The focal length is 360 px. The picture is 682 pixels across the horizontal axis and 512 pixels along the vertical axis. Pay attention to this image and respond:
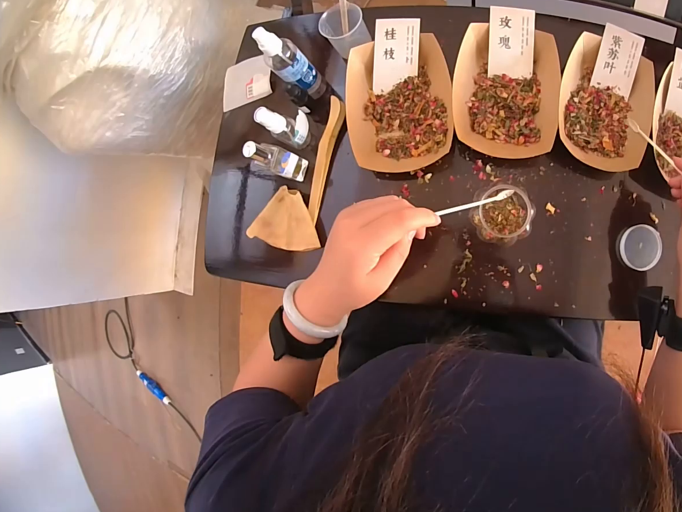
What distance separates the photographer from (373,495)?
0.496ft

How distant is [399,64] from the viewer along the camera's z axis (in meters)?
0.381

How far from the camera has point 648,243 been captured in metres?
0.304

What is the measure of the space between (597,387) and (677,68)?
404 mm

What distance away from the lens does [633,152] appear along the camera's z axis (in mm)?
285

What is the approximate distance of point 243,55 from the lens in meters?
0.490

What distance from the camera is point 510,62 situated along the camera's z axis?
0.337 meters

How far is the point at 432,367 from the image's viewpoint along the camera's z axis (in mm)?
225

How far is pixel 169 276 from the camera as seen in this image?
138.3 cm

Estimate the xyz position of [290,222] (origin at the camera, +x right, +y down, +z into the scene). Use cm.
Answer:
(-6.4, -4.1, 43.9)

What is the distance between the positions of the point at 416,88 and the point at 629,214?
35.0 cm

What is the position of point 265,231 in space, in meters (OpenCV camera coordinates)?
(-0.100, -0.031, 0.456)

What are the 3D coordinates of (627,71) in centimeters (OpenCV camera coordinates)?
(33.1, -22.8, 27.8)

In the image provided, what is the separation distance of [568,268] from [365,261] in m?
0.251

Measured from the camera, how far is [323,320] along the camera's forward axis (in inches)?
12.04
